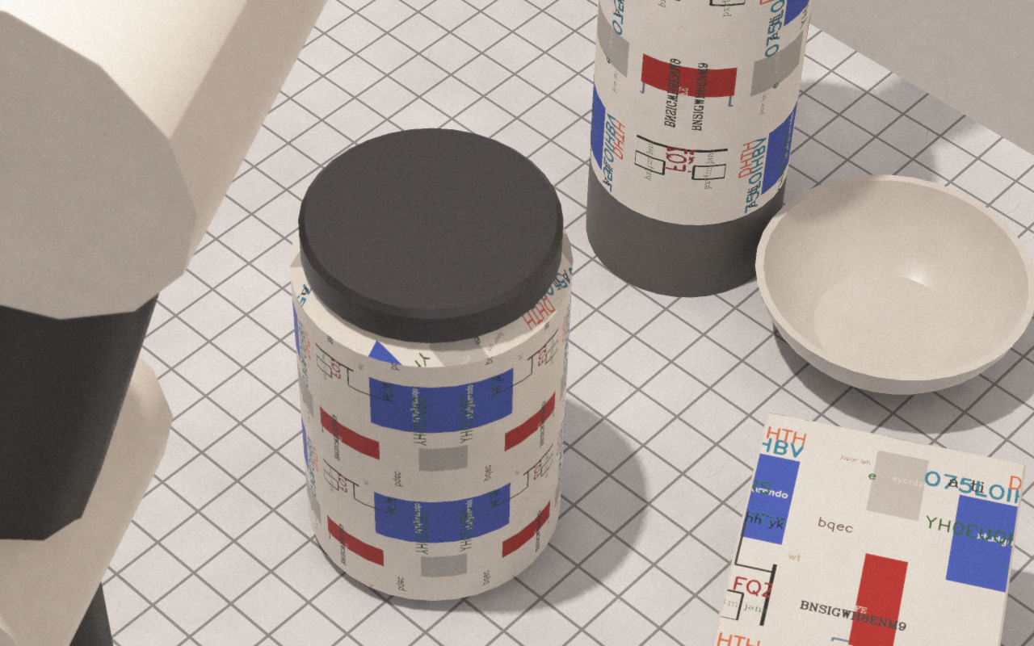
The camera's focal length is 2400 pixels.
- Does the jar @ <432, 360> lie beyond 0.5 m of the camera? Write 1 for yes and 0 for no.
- 1
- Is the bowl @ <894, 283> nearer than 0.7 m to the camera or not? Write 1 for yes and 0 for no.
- 0
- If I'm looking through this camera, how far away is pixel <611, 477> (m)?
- About 0.864 m.
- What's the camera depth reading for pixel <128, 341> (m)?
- About 0.531 m.
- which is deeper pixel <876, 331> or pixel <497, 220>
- Pixel <876, 331>.
